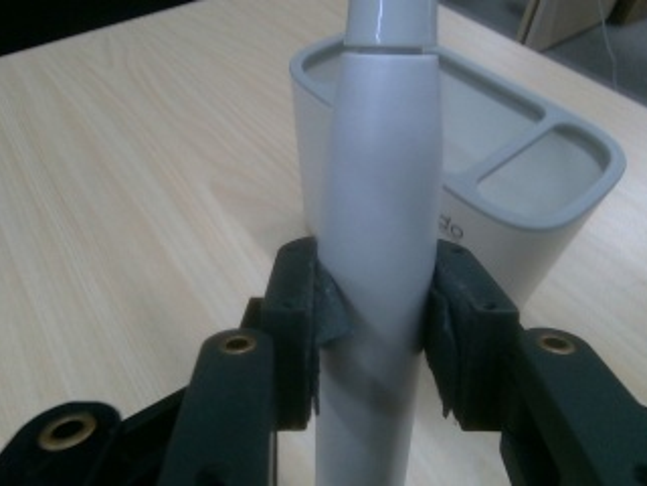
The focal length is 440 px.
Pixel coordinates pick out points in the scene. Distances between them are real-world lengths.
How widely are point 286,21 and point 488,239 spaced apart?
1.311 feet

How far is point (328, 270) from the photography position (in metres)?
0.090

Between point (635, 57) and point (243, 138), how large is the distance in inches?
79.50

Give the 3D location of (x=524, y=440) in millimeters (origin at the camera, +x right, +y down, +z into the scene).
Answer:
(31, 31, 68)

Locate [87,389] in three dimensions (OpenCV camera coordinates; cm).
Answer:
(-12.3, 7.7, 23.0)

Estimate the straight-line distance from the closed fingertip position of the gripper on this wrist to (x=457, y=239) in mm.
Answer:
76

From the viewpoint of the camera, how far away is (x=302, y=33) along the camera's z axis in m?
0.453

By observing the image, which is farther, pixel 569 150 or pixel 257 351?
pixel 569 150

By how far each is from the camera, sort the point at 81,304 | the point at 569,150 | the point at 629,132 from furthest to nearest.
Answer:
the point at 629,132 > the point at 81,304 > the point at 569,150

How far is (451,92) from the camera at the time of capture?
225mm

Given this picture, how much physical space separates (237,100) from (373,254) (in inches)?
13.07

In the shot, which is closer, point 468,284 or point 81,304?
point 468,284

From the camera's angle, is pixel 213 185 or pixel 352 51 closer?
pixel 352 51

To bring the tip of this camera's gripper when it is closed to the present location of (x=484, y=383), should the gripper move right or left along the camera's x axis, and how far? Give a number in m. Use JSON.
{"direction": "right", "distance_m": 0.017}

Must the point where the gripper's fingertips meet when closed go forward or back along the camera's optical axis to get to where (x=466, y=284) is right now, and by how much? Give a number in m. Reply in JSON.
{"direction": "back", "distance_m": 0.032}

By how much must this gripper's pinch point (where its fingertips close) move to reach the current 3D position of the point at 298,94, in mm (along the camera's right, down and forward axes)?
(-22, -76, 95)

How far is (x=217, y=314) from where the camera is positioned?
25.7 centimetres

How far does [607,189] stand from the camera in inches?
6.43

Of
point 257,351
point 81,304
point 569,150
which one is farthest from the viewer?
point 81,304

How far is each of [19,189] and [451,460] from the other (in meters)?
0.332

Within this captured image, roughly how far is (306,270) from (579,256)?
26.4 centimetres

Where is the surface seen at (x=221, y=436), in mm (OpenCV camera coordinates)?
(-12, 23, 51)

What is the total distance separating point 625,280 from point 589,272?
2.2cm

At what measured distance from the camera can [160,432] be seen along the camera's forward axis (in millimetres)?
66

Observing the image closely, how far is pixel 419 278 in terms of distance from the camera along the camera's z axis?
0.087m

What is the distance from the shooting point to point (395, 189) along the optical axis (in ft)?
0.263

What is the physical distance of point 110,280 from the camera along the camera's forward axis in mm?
270
